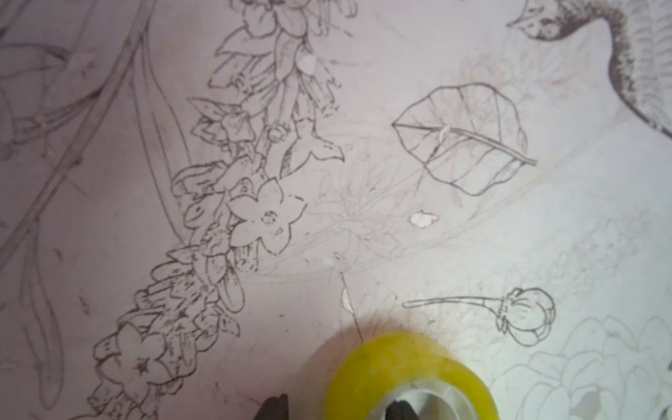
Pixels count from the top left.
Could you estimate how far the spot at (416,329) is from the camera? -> Estimated at 10.0 cm.
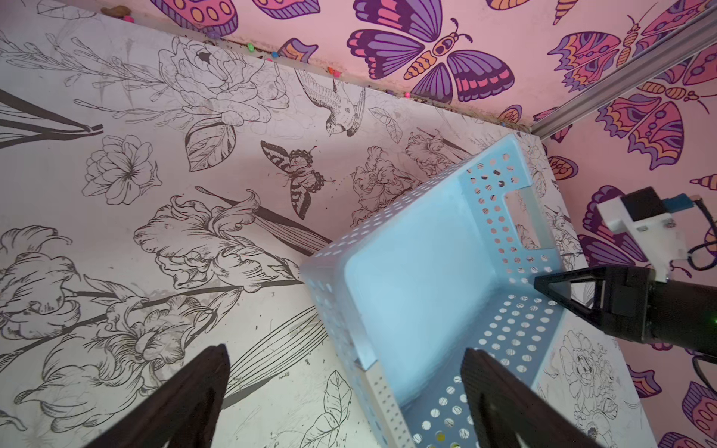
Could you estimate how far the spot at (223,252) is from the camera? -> Estimated at 23.7 cm.
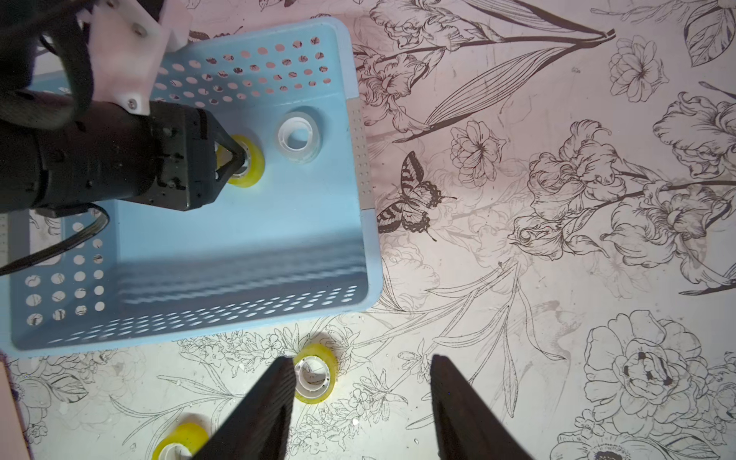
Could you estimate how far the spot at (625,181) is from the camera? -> Estimated at 25.4 cm.
